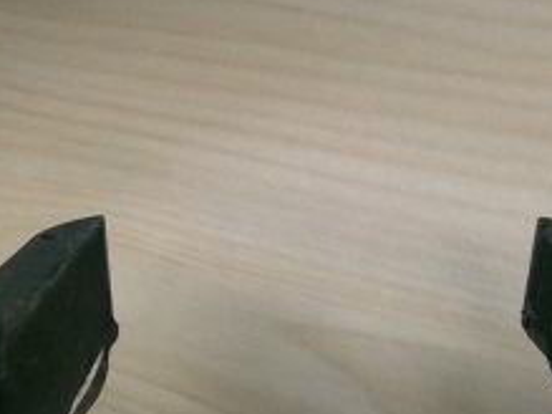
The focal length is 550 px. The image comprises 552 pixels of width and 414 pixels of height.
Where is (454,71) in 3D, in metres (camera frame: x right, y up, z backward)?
(0.052, 0.039, -0.160)

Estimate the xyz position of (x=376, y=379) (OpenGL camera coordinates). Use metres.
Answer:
(0.022, -0.038, -0.120)

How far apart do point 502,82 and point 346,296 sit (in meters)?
0.079

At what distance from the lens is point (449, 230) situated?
13.6 cm

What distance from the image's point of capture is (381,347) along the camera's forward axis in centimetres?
12.3

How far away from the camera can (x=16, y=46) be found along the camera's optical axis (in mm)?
180

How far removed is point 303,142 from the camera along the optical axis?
15.2 centimetres

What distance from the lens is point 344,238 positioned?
137 mm

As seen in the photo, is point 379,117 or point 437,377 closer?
point 437,377

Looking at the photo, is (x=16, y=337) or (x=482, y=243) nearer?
(x=16, y=337)

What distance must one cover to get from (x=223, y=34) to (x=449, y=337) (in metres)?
0.114

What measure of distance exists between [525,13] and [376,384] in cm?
12.3

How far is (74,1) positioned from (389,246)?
13.8cm

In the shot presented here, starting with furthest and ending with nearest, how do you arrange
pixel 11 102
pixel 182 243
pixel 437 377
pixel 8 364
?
pixel 11 102 > pixel 182 243 > pixel 437 377 > pixel 8 364

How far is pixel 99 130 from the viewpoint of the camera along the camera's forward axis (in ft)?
0.526

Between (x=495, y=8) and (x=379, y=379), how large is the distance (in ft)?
0.397

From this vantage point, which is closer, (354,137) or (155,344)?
(155,344)

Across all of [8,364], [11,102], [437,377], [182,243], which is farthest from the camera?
[11,102]

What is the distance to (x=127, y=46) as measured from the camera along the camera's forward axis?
6.92 inches

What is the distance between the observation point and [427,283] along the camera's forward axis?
130 millimetres

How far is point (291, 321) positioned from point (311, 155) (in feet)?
0.153

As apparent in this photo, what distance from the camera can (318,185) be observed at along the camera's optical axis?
14.5cm

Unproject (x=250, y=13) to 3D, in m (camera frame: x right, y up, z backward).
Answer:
(-0.008, 0.063, -0.179)
